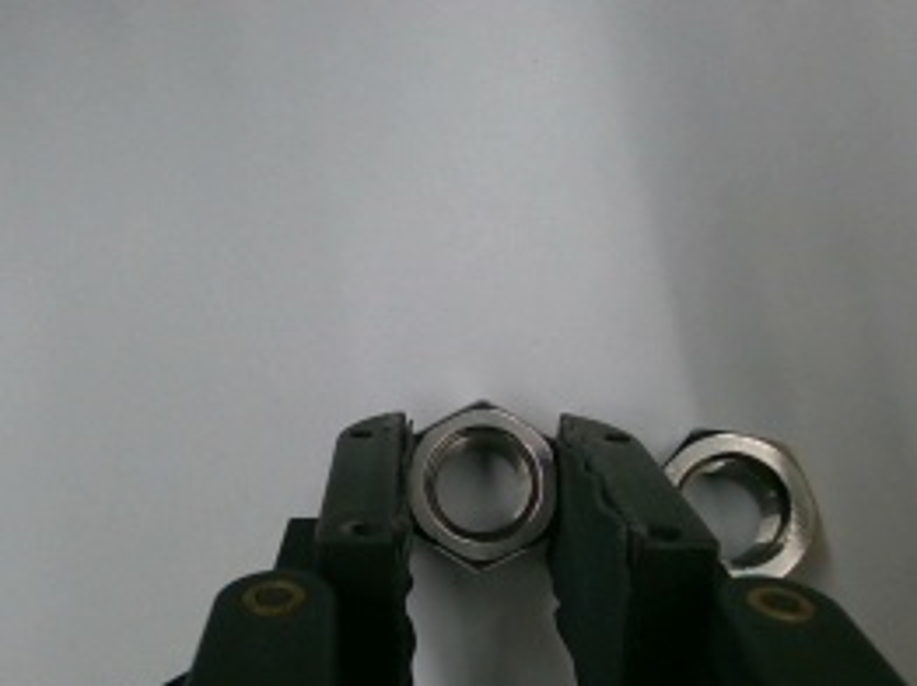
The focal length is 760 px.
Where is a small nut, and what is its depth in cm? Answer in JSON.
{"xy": [481, 428], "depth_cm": 9.2}
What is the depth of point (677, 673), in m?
0.070
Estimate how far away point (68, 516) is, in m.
0.123
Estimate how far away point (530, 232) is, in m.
0.123
